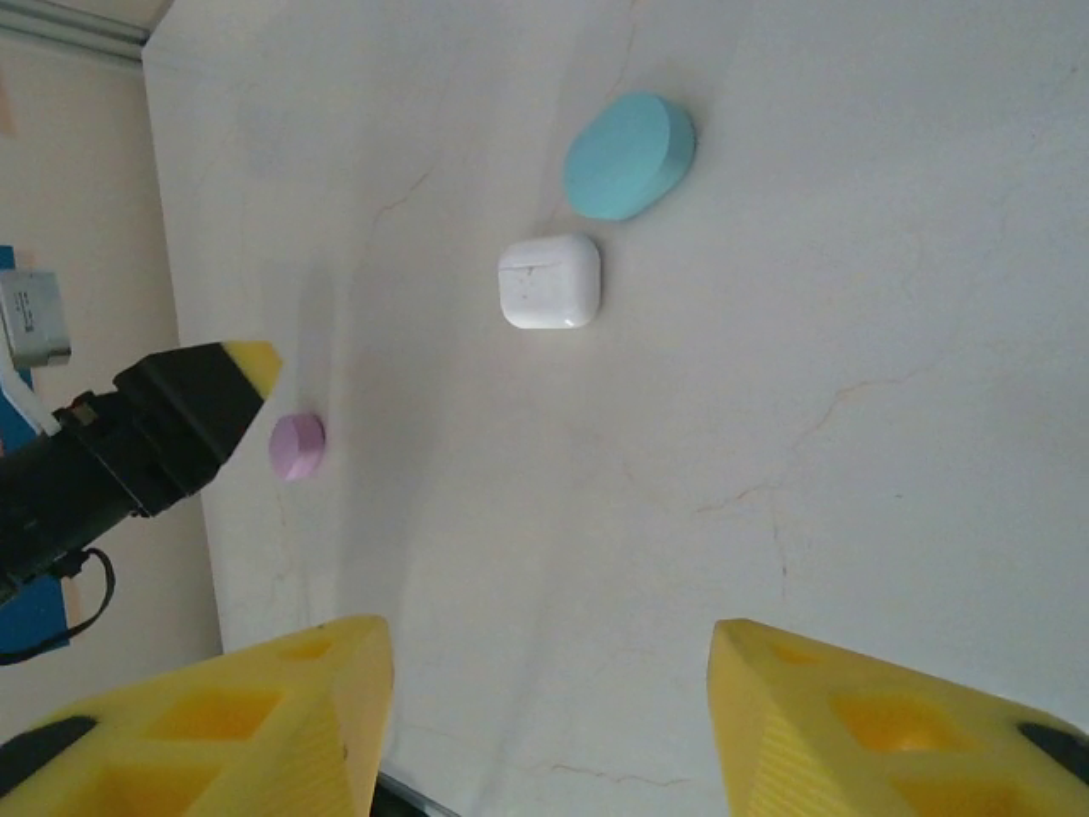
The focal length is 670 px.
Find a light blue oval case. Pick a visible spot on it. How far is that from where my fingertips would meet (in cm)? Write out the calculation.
Where the fingertips would meet: pixel (550, 648), depth ≈ 9.4 cm
Light blue oval case: pixel (630, 157), depth ≈ 27.2 cm
Ahead = object depth − fingertip depth = 27.2 − 9.4 = 17.8 cm
Right of the fingertips ≈ 3.6 cm
Down from the fingertips ≈ -13.6 cm
Straight-line distance = √(ahead² + right² + down²) = √(17.8² + 3.6² + (-13.6)²) = 22.7 cm
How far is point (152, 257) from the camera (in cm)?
76.6
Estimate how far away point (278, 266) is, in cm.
55.0
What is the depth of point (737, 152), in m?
0.266
